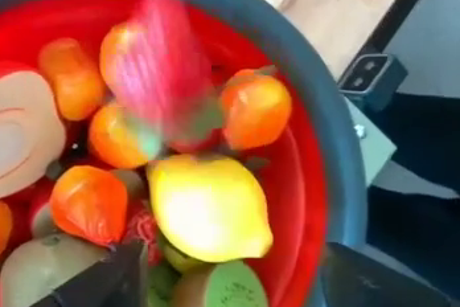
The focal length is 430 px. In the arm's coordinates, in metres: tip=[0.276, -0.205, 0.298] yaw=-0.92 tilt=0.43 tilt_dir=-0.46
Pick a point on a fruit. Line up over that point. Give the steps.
Fruit: pixel (204, 207)
Spot straight below the gripper: (151, 210)
Error right in the picture ≈ 0.016 m
Error up in the picture ≈ 0.003 m
Picture right, in the arm's axes = (cos(yaw), sin(yaw)) = (cos(-0.92), sin(-0.92)) = (0.606, -0.796)
Picture up, in the arm's axes = (-sin(yaw), cos(yaw)) = (0.796, 0.606)
Move = error right · picture right + error up · picture up = 0.016 · (0.606, -0.796) + 0.003 · (0.796, 0.606) = (0.012, -0.011) m
Target = tip + move = (0.276, -0.205) + (0.012, -0.011) = (0.288, -0.216) m
Distance to move = √(0.012² + (-0.011)²) = 0.016 m
Already lined up (within 0.02 m)? 0.016 < 0.02, so yes
